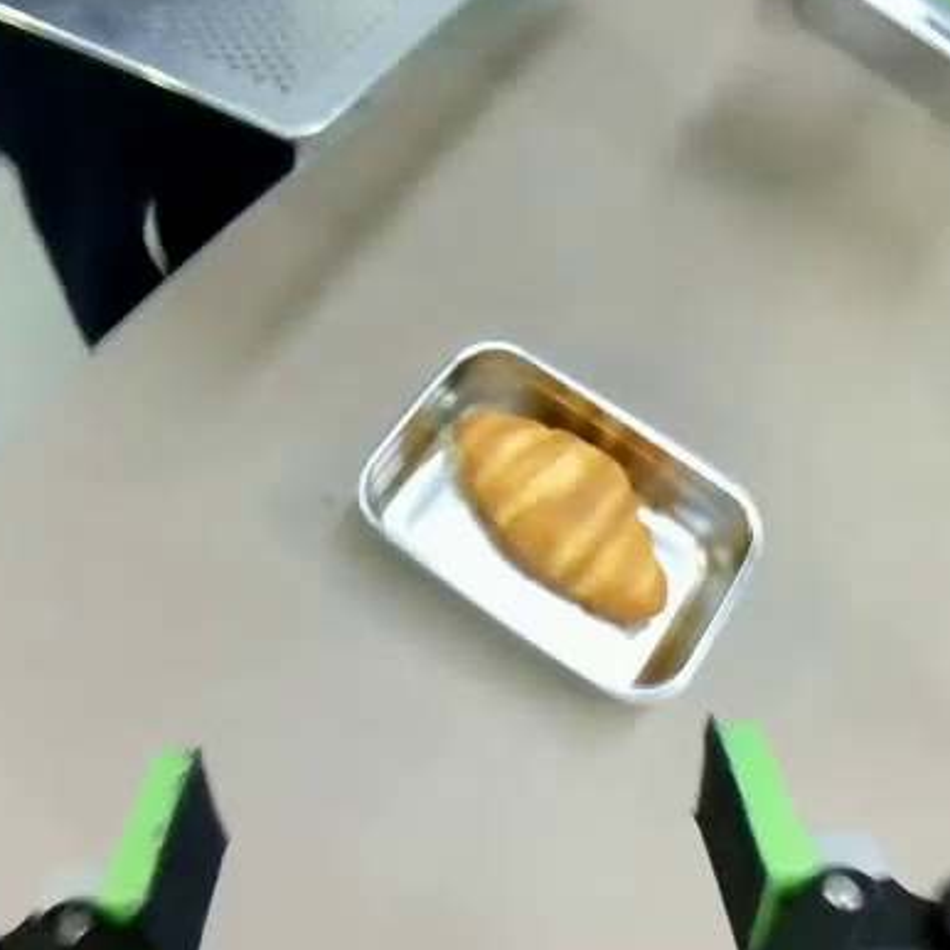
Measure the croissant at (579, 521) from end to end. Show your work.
True size ≈ 12.5 cm
Endpoints: (458, 450), (664, 571)
Size in the image = √((664 - 458)² + (571 - 450)²) = 239 px
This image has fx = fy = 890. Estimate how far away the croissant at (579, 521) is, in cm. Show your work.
Distance from the camera = focal length × true size / size in the image = 890 × 12.5 / 239 = 46.5 cm
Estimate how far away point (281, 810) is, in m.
0.41
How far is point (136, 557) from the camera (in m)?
0.45
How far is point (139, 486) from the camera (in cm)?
46.9
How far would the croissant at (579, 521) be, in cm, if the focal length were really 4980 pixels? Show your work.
Distance from the camera = focal length × true size / size in the image = 4980 × 12.5 / 239 = 260.5 cm
